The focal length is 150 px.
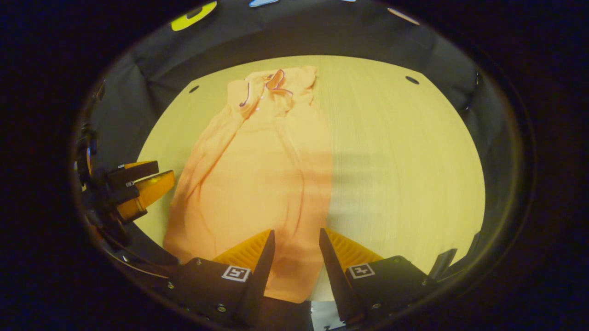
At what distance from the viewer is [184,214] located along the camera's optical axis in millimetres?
192

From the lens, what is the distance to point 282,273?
147 mm

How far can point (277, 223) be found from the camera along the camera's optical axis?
0.589 ft

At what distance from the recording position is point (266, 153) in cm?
22.7

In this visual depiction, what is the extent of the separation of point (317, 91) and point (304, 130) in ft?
0.468

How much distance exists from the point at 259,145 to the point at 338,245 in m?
0.199

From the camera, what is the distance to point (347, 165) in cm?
20.5

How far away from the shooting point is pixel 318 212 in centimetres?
18.2

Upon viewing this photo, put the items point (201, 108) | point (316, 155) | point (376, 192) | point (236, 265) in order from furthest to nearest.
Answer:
1. point (201, 108)
2. point (316, 155)
3. point (376, 192)
4. point (236, 265)

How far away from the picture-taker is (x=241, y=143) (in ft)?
0.801

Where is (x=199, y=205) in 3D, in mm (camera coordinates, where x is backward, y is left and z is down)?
(-198, 158, 67)

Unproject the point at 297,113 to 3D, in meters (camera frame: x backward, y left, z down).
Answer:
(-0.259, -0.004, -0.119)

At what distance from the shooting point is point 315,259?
0.153 meters

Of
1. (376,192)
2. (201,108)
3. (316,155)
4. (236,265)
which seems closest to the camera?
(236,265)

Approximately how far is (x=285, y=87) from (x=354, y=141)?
217 millimetres

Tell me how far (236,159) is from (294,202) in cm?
12.4

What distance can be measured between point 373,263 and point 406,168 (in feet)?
0.624

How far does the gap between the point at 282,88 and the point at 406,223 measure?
384 millimetres

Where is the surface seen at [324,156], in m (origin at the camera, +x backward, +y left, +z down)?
(-0.215, -0.042, -0.020)

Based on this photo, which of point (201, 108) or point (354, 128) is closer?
point (354, 128)

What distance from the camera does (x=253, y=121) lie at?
0.269 m

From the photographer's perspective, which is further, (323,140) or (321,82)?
(321,82)
